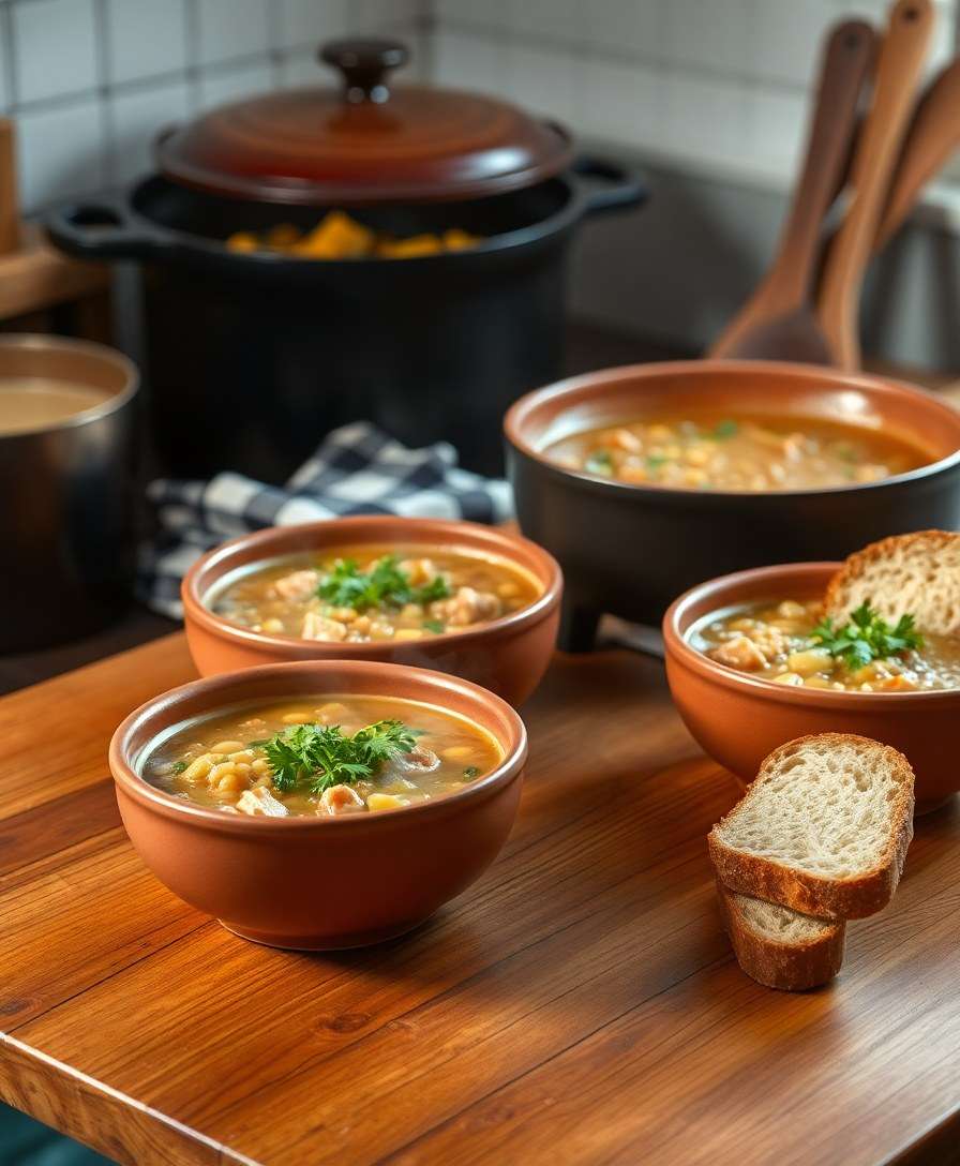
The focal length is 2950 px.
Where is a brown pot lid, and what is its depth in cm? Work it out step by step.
Position in the image: (362, 141)
Opposite edges: (156, 148), (569, 137)
Span in pixels = √((569 − 156)² + (148 − 137)²) = 413 px
Physical span ≈ 23.6 cm
Depth = focal length × physical span ÷ span in pixels = 2950 × 23.6 ÷ 413 = 168.6 cm
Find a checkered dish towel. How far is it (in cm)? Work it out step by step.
Position in the image: (309, 498)
Opposite edges: (145, 547), (501, 480)
Span in pixels = √((501 − 145)² + (547 − 480)²) = 362 px
Physical span ≈ 20.2 cm
Depth = focal length × physical span ÷ span in pixels = 2950 × 20.2 ÷ 362 = 164.6 cm
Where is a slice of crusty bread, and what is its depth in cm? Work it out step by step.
Position in the image: (821, 828)
Opposite edges: (724, 882), (911, 774)
Span in pixels = √((911 − 724)² + (882 − 774)²) = 216 px
Physical span ≈ 8.8 cm
Depth = focal length × physical span ÷ span in pixels = 2950 × 8.8 ÷ 216 = 120.2 cm
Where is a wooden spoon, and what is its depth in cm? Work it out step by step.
Position in the image: (809, 209)
Opposite edges: (767, 358), (860, 23)
Span in pixels = √((860 − 767)² + (358 − 23)²) = 348 px
Physical span ≈ 21.0 cm
Depth = focal length × physical span ÷ span in pixels = 2950 × 21.0 ÷ 348 = 178.0 cm
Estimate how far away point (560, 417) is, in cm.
147.8
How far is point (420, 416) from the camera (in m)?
1.698
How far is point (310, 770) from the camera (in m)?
1.190
